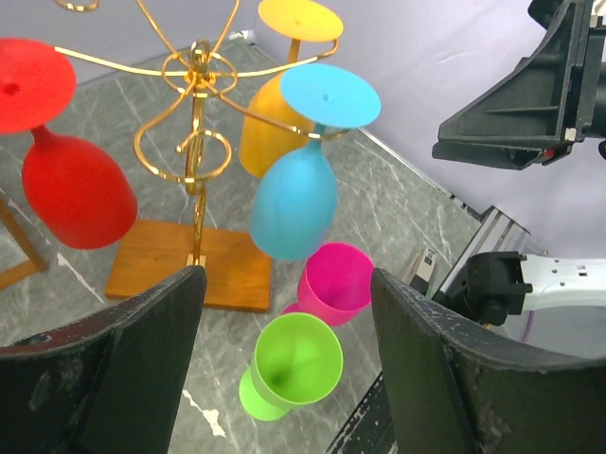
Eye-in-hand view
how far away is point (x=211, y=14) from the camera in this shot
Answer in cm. 81.2 centimeters
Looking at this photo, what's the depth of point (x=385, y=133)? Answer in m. 0.841 meters
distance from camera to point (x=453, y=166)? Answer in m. 0.782 meters
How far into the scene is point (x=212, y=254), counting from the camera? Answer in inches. 21.0 inches
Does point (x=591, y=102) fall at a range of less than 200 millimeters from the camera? No
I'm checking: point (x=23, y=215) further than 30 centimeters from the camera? Yes
